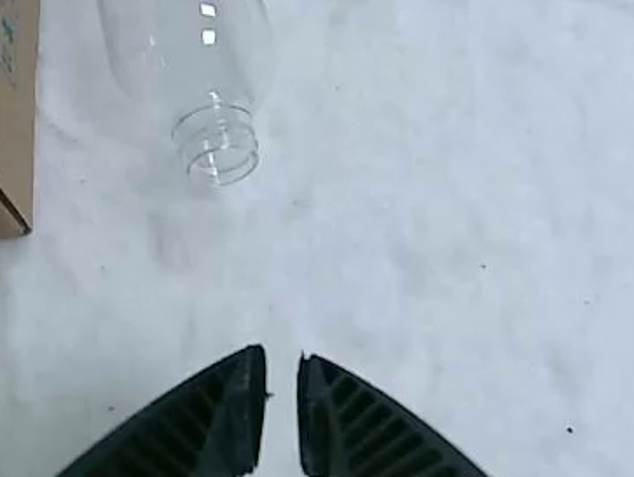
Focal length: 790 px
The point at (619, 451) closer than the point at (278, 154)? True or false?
True.

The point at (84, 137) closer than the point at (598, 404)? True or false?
False.

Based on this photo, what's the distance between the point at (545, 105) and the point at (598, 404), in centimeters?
9.2

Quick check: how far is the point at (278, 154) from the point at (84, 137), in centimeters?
5.7

